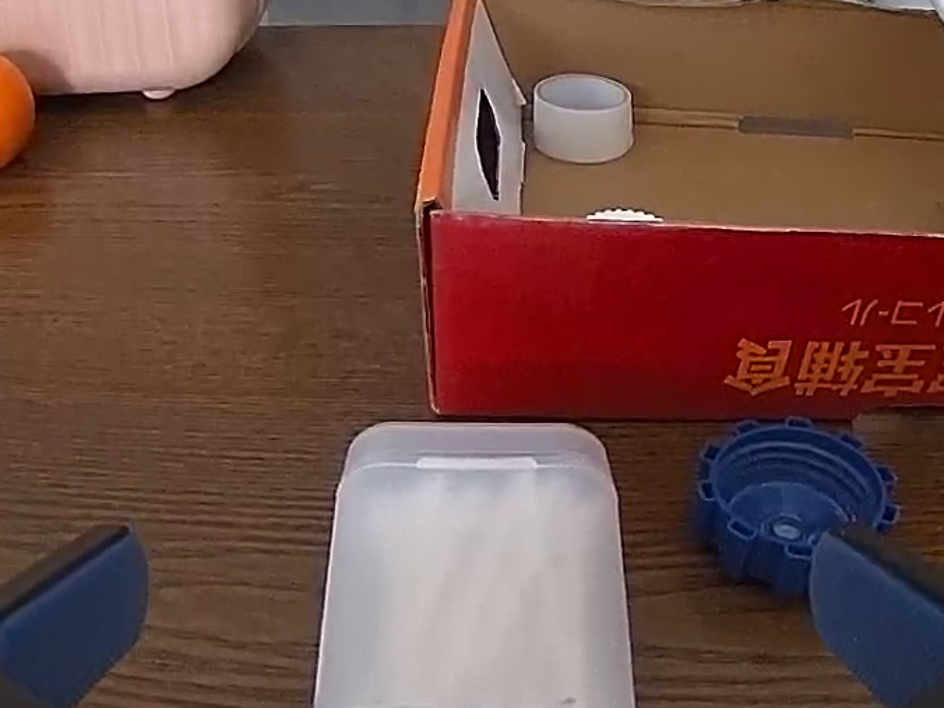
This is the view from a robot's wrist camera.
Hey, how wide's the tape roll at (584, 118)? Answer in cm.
4.4cm

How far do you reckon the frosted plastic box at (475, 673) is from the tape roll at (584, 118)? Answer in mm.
301mm

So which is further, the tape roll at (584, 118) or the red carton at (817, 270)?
the tape roll

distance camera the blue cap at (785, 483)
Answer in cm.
27.5cm

